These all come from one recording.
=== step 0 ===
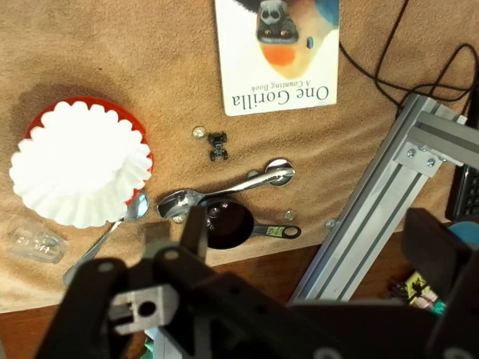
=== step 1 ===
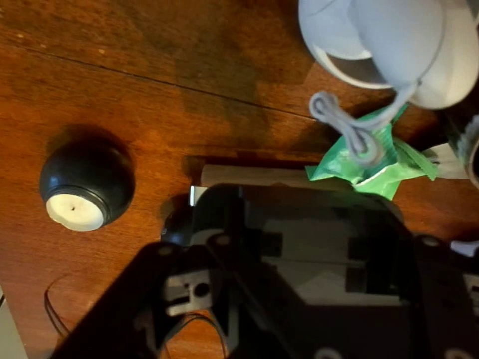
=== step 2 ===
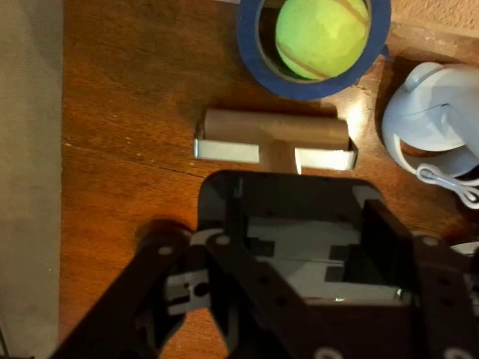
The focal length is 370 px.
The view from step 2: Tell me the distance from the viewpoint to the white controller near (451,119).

24.5 cm

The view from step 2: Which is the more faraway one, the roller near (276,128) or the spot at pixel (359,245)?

the roller near (276,128)

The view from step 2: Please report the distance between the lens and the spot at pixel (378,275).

15.2 cm

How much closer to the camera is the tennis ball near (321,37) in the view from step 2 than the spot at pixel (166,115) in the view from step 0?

24.8 cm

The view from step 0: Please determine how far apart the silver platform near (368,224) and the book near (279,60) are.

29.3 cm

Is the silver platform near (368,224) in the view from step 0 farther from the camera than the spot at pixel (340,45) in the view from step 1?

yes

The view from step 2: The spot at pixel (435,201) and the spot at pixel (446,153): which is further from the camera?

the spot at pixel (435,201)

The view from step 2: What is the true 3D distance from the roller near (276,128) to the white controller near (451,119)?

11.9 cm

